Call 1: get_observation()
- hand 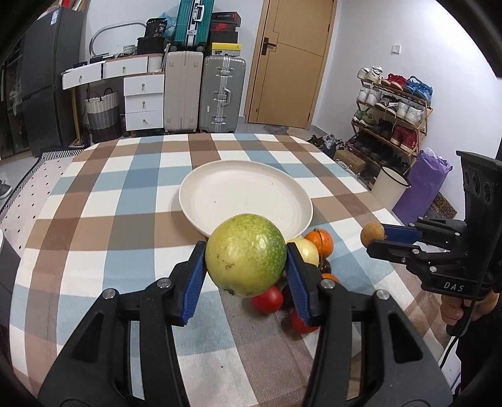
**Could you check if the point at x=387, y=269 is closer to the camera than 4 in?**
No

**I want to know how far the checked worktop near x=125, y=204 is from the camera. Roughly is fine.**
Somewhere near 10 in.

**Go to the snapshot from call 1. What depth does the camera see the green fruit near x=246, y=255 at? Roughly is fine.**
The camera is 4 in from the green fruit near x=246, y=255.

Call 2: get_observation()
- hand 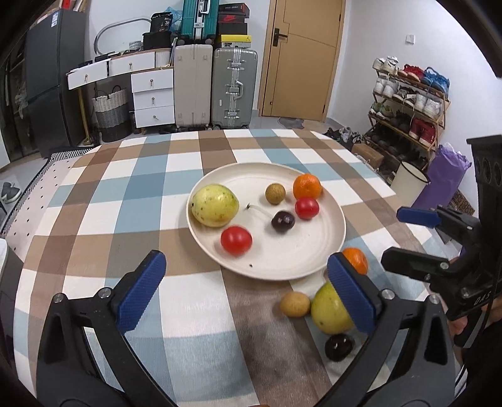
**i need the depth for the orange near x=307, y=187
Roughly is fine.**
Roughly 10 in from the viewpoint.

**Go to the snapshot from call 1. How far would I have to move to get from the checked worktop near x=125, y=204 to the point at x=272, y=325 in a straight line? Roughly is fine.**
I get 10 in.

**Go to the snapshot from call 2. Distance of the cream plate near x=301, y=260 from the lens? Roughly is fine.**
I'd say 8 in.

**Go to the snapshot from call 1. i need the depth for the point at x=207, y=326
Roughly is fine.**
Roughly 6 in.

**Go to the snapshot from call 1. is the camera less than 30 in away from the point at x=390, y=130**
No

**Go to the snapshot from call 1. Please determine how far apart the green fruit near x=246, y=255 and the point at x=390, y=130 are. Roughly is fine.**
I'd say 67 in.

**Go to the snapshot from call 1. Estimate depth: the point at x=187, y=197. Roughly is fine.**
11 in or so.

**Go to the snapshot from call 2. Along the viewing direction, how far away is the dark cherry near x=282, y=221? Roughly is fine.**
Looks like 9 in.

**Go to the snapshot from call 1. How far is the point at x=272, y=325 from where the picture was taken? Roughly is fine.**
Roughly 6 in.

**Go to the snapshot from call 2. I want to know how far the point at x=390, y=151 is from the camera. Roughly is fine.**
Maybe 47 in.

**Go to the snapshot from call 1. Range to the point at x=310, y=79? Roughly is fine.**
80 in, roughly.

